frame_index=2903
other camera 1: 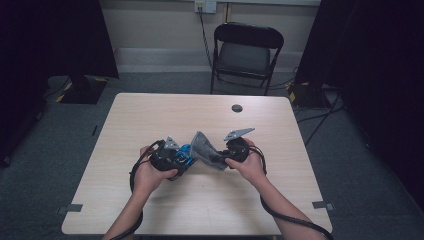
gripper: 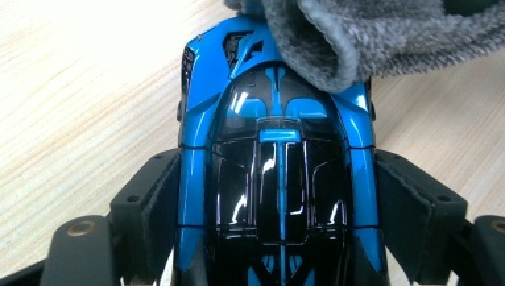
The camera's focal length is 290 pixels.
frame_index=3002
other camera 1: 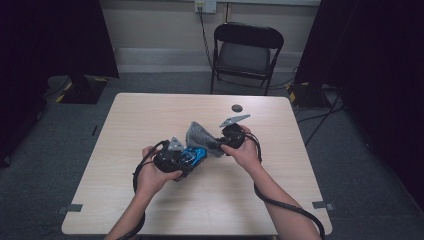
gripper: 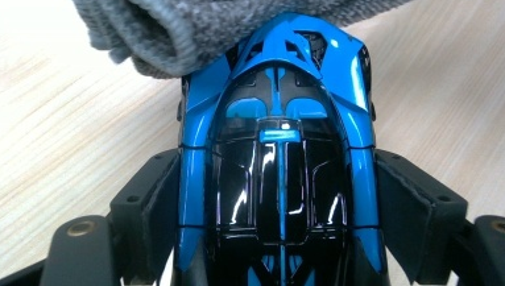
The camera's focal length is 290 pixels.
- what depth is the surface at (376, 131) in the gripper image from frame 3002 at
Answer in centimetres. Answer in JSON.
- {"answer_cm": 18.9}
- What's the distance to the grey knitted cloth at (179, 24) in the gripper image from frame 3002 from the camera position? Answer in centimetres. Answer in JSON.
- {"answer_cm": 8.7}
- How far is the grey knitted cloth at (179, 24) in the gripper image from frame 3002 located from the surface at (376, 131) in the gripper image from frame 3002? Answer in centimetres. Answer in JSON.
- {"answer_cm": 14.8}
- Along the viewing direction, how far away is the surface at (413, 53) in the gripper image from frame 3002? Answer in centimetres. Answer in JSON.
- {"answer_cm": 22.2}
